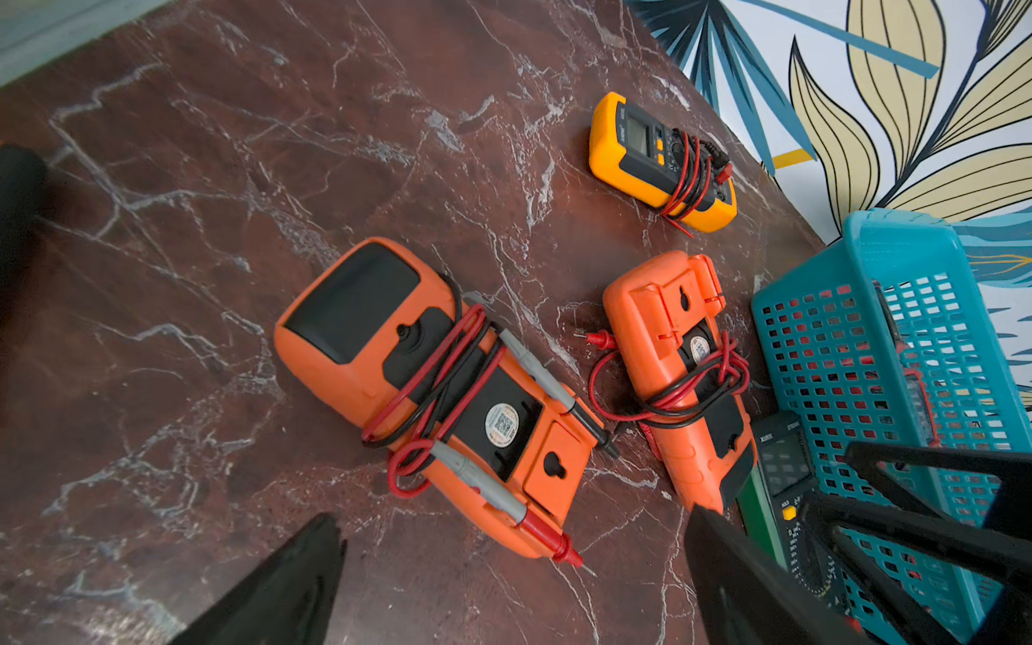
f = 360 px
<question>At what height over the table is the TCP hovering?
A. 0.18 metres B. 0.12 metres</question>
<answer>B</answer>
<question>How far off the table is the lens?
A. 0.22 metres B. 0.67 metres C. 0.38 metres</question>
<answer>A</answer>
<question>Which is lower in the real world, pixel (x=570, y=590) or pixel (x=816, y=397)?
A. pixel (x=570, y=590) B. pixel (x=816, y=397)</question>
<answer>A</answer>
